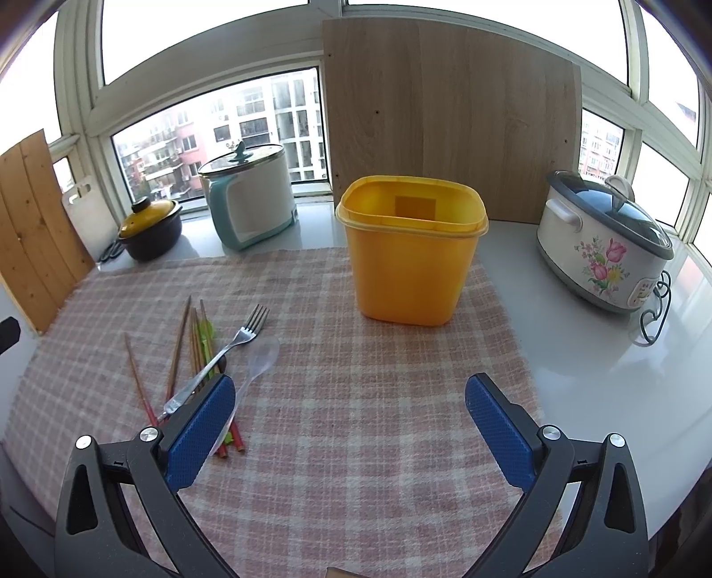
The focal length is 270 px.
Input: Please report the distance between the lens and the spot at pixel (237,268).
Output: The spot at pixel (237,268) sits about 42.3 cm away.
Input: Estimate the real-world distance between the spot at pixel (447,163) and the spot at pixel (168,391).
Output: Approximately 57.4 cm.
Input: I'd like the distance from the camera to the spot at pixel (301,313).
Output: Roughly 34.3 cm.
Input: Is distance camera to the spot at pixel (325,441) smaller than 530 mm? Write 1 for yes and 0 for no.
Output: 1
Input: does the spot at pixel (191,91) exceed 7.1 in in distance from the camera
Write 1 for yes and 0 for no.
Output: 1
